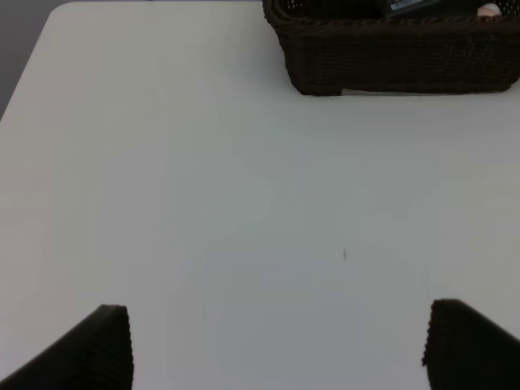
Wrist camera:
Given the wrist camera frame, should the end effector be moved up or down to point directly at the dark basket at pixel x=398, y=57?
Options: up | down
up
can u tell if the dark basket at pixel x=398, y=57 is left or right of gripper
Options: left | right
right
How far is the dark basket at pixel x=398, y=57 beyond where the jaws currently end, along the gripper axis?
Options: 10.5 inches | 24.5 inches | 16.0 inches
16.0 inches
